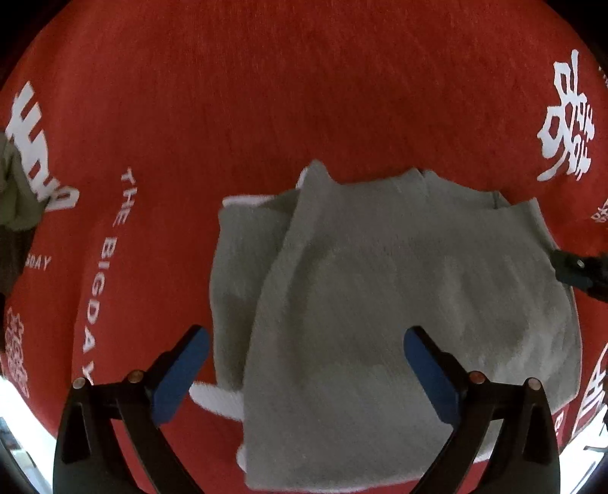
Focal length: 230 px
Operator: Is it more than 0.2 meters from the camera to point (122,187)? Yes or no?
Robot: Yes.
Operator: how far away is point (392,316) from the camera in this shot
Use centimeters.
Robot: 15.8
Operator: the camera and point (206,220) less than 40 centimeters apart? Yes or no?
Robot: Yes.
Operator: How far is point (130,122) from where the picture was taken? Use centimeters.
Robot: 17.6
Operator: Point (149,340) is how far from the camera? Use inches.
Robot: 6.8
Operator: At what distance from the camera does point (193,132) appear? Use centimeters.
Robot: 19.9
